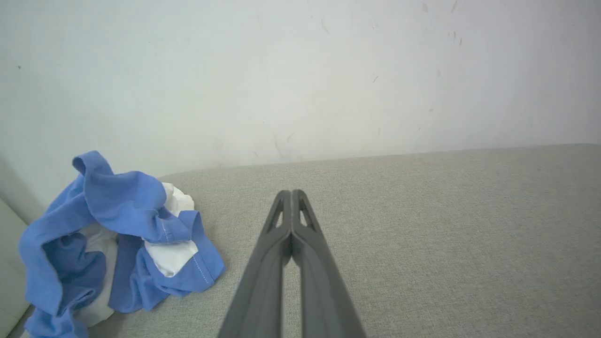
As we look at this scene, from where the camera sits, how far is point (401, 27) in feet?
1.538

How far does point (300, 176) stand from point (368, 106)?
0.276 meters

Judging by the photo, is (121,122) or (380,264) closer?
(380,264)

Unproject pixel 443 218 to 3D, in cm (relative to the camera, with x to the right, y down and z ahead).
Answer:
(18.8, 7.1, 29.6)

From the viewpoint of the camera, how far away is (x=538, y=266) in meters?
0.231

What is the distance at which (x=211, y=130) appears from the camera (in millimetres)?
572

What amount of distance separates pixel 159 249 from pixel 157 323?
0.226ft

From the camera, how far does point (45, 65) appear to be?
46.0 centimetres

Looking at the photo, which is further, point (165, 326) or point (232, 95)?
point (232, 95)

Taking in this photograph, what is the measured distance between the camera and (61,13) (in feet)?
1.358

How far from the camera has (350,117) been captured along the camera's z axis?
574 mm

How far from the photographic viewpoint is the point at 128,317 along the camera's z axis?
0.740ft

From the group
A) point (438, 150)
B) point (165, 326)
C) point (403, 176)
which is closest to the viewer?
point (165, 326)

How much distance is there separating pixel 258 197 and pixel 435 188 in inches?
10.76

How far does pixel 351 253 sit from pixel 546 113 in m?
0.746

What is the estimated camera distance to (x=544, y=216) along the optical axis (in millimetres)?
290

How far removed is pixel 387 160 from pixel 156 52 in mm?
516

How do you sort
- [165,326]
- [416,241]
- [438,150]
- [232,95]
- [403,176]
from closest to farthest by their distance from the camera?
[165,326], [416,241], [403,176], [232,95], [438,150]

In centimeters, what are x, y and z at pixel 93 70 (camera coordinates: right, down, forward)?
(-43.7, -20.0, 47.6)

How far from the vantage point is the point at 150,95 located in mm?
515

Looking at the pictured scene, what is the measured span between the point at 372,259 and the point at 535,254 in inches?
7.22

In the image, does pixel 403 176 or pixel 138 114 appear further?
pixel 138 114

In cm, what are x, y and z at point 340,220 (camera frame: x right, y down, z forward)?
(5.5, 7.5, 30.6)
